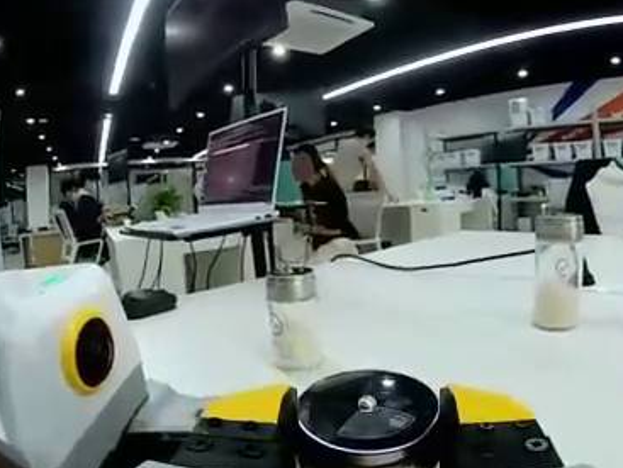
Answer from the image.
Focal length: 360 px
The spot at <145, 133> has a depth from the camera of 545 centimeters.
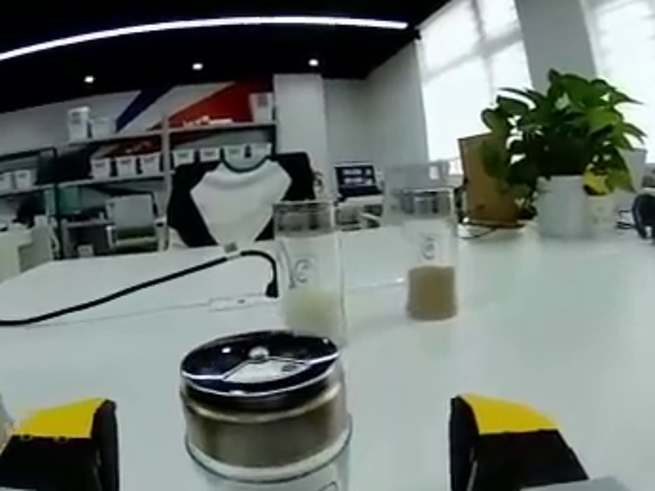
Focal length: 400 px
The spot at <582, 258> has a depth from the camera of 56 centimeters.
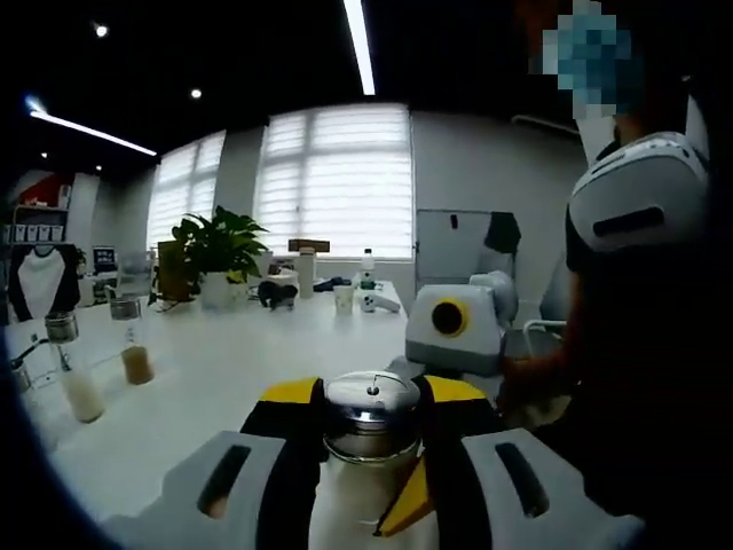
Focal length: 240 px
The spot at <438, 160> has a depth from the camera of 211 centimeters.
